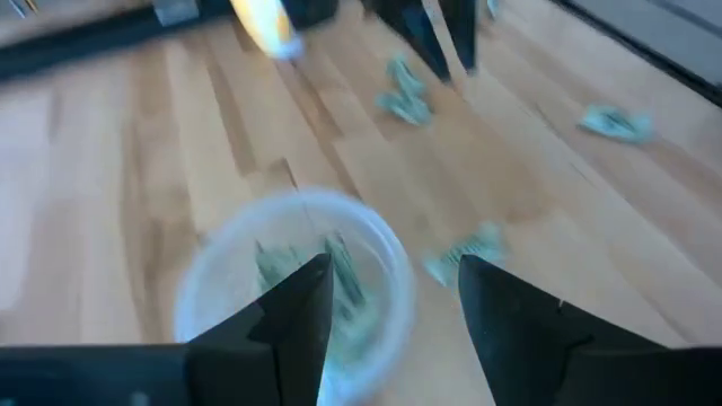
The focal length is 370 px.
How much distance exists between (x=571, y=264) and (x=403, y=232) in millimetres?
116

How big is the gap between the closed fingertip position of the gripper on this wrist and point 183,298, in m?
0.111

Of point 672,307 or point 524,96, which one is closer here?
point 672,307

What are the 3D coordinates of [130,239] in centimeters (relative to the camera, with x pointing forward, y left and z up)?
(29.0, 18.7, -2.6)

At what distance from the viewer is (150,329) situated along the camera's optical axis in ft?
0.808

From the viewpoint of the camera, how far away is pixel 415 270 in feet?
0.832

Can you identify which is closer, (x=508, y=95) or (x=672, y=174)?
(x=672, y=174)

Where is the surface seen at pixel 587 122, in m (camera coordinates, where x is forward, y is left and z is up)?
(0.311, -0.192, 0.073)

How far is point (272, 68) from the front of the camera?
40.3cm

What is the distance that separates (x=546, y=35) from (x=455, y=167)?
0.218 m

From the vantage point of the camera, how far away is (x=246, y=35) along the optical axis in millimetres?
445

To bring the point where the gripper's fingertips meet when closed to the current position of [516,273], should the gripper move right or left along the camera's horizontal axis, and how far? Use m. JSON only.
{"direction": "right", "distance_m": 0.092}

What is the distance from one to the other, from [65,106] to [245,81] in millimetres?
200

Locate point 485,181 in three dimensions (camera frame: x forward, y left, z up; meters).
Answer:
(0.292, -0.097, 0.021)

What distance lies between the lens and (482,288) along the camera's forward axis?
0.291 ft

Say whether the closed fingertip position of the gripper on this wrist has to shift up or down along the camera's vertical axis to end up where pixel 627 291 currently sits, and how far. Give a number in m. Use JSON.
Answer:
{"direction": "down", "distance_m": 0.035}

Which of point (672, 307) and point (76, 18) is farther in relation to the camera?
point (76, 18)

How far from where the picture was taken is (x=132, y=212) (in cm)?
30.5

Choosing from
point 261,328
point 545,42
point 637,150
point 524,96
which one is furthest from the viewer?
point 545,42

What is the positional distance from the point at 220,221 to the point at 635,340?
28.2cm

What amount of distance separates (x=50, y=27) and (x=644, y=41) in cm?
70.5

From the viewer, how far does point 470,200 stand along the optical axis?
0.926ft

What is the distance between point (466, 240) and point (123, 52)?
1.531 feet

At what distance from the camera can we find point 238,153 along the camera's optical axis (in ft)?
1.093

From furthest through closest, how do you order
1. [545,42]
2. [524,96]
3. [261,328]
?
[545,42]
[524,96]
[261,328]

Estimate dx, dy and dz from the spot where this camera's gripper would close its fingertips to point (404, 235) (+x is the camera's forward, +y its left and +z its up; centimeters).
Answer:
(16.1, -2.0, -0.2)

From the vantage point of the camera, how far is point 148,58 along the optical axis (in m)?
0.436
